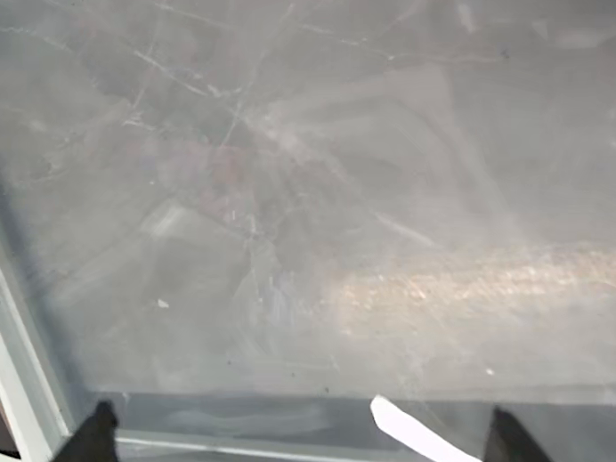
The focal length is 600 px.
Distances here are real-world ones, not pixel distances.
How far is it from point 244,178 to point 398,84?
0.224 feet

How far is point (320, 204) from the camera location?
0.20 metres

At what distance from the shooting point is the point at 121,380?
0.30 meters

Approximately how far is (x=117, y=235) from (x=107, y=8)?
93 mm

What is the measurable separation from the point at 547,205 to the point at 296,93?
0.262 feet

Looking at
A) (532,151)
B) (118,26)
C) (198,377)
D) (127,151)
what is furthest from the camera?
(198,377)

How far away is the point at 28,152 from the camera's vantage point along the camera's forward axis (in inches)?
10.59

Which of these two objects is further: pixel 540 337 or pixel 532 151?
pixel 540 337

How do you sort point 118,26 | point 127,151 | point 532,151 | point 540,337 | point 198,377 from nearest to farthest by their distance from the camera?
1. point 532,151
2. point 540,337
3. point 118,26
4. point 127,151
5. point 198,377

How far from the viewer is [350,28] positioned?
0.17m

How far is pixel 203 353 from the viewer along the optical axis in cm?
26.4

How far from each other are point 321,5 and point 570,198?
3.37 inches

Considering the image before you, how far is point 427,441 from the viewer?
0.733 feet

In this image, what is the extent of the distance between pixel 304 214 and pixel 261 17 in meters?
0.06

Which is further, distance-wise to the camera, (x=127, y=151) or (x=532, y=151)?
(x=127, y=151)

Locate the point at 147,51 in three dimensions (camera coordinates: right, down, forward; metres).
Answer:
(-0.059, -0.063, 0.212)

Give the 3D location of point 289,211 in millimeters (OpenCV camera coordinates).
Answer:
(-6, -8, 211)

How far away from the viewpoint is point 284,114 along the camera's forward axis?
0.20m

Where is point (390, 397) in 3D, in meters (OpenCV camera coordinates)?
(0.028, 0.051, 0.223)

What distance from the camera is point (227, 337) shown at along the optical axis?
25.2 centimetres

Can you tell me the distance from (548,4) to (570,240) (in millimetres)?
61

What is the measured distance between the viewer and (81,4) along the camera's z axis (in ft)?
0.71

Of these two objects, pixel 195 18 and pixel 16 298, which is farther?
pixel 16 298
